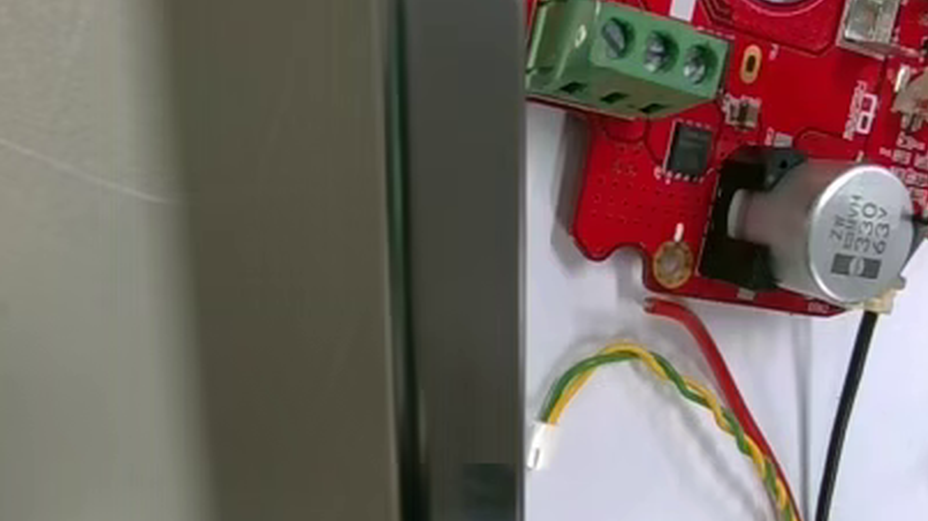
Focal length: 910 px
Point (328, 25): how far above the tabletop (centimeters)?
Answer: ~0.0 centimetres
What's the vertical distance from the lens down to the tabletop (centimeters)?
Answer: ~10.1 centimetres
